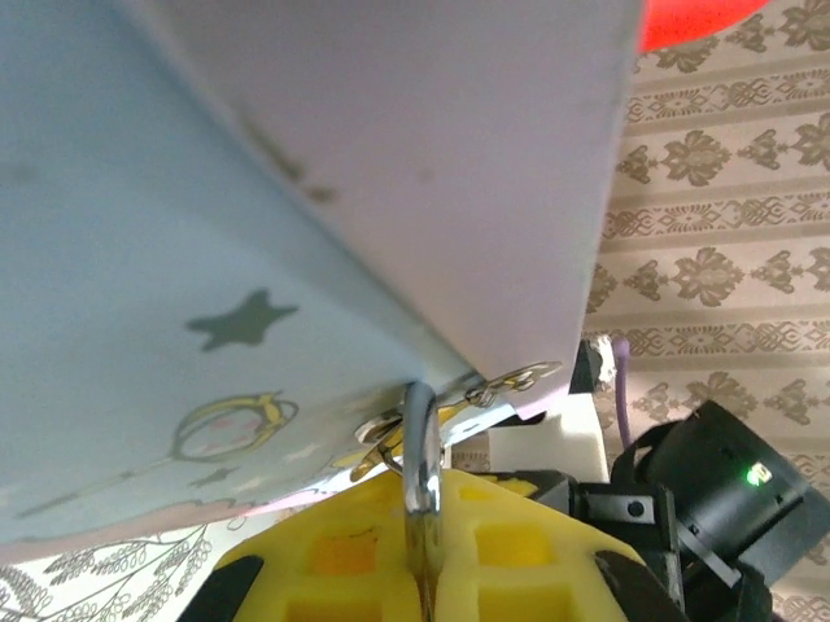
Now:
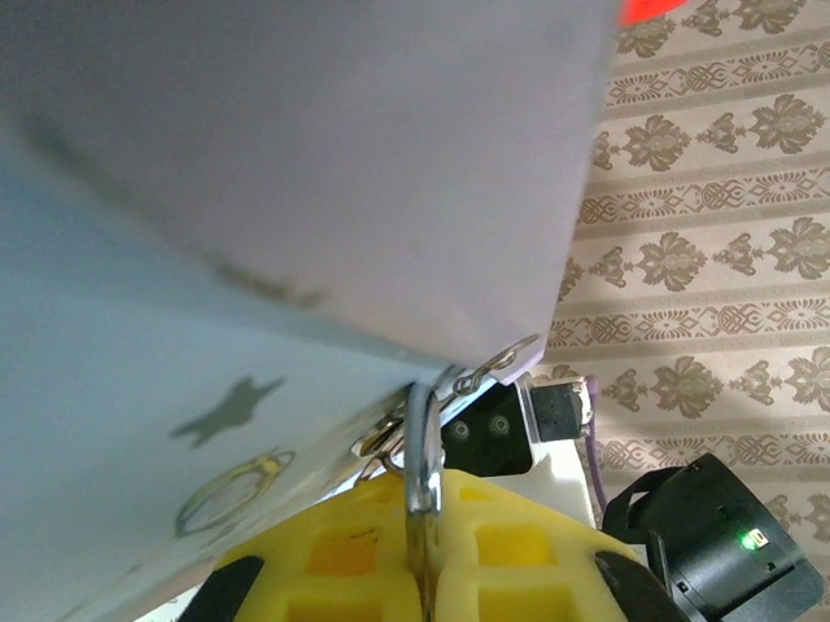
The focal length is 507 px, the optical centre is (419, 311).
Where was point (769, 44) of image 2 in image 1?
[815, 61]
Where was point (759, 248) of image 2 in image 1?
[798, 265]
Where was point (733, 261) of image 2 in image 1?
[771, 278]
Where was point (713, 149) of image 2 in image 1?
[754, 165]
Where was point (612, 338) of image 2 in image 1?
[645, 351]
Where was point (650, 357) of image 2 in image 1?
[683, 371]
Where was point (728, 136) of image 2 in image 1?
[769, 153]
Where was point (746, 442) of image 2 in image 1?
hidden
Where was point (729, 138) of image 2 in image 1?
[771, 154]
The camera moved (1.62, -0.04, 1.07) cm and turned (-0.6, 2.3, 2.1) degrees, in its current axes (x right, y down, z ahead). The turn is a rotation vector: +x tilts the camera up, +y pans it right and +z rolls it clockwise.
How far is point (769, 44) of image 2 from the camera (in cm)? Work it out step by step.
Match in image 1: (815, 61)
Lens distortion: small
Without the rotation = (815, 61) rotated by (0.6, -2.3, -2.1) degrees = (776, 48)
Disparity in x = 776 - 769 = 7 px, too small to triangulate
Depth by eye ≈ 56.9 cm
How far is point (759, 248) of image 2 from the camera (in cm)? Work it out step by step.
Match in image 1: (798, 265)
Lens distortion: small
Without the rotation = (798, 265) rotated by (0.6, -2.3, -2.1) degrees = (766, 248)
Disparity in x = 766 - 759 = 7 px, too small to triangulate
Depth by eye ≈ 55.3 cm
